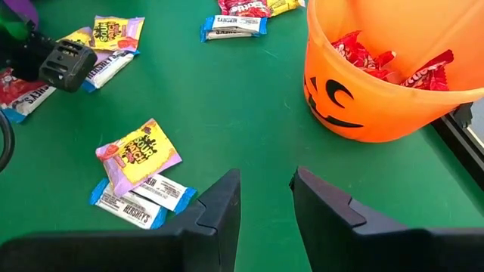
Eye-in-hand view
Query: Compute the distance between the fingertips and the yellow packet near (116, 31). I need it in mm. Tell me briefly.
Result: About 398 millimeters straight-line.
Query: How big is the sideways gap from the hand to the red candy packet near (429, 78), and which way (mm)? Reply in plain English.
Result: 191 millimeters right to line up with the red candy packet near (429, 78).
Query: How far in front of the end effector tip, along its axis, is the red candy packet near (429, 78) (mm)? Tell me briefly.
Result: 179 millimeters along the approach axis.
